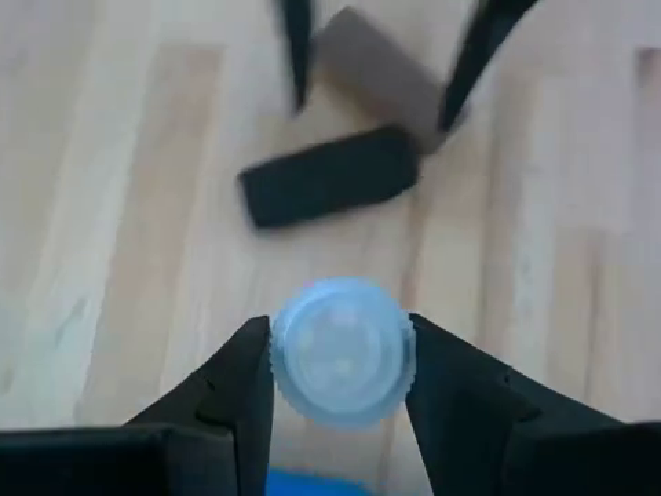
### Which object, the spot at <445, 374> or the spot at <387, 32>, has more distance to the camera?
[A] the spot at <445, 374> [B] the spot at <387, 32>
[B] the spot at <387, 32>

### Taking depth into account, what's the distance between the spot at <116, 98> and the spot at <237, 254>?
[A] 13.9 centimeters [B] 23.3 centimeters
[A] 13.9 centimeters

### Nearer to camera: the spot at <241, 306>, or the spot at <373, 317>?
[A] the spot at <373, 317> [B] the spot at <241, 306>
[A] the spot at <373, 317>

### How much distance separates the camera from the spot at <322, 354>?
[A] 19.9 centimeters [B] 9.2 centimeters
[B] 9.2 centimeters

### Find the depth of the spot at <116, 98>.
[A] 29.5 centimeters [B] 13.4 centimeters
[A] 29.5 centimeters

